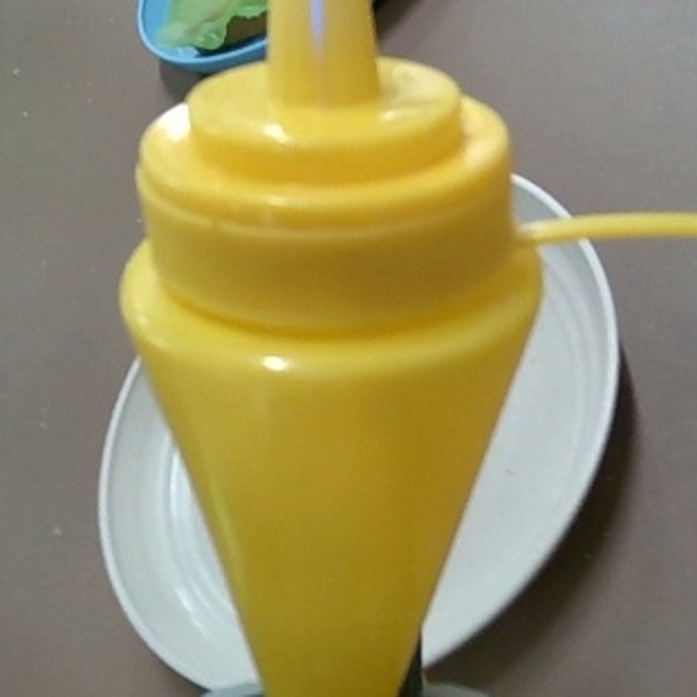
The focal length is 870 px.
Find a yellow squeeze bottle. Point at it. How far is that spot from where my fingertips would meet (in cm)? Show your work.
Where the fingertips would meet: at (365, 655), depth ≈ 16.4 cm
Yellow squeeze bottle: at (335, 281), depth ≈ 8.5 cm
Forward = object depth − fingertip depth = 8.5 − 16.4 = -7.9 cm
Right of the fingertips ≈ 0.2 cm
Down from the fingertips ≈ -6.5 cm
Straight-line distance = √(forward² + right² + down²) = √((-7.9)² + 0.2² + (-6.5)²) = 10.2 cm
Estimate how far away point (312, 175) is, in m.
0.084
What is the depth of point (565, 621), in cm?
24.6
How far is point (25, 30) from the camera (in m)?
0.620
